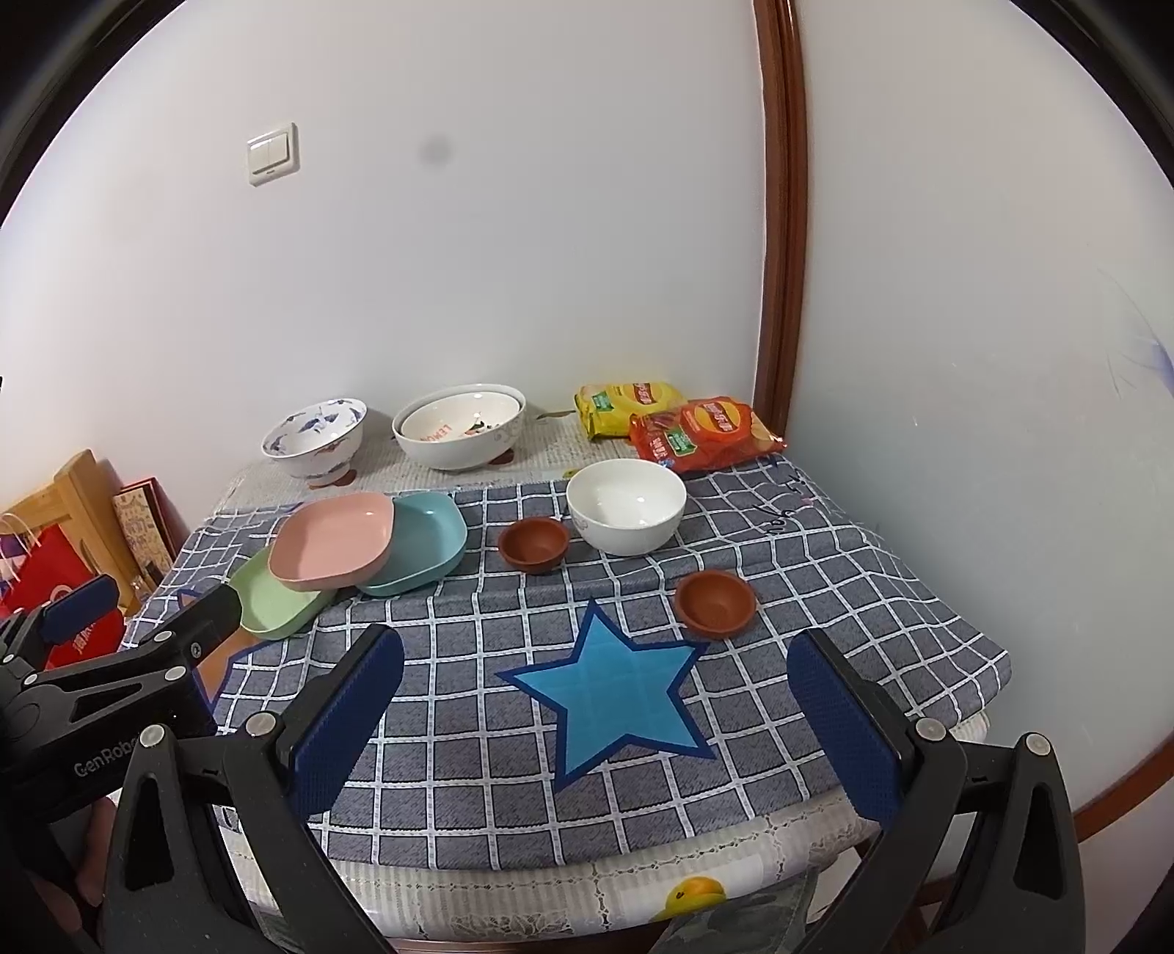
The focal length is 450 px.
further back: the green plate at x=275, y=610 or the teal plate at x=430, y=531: teal plate
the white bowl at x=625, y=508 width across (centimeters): 12.0
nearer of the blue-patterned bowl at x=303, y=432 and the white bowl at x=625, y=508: white bowl
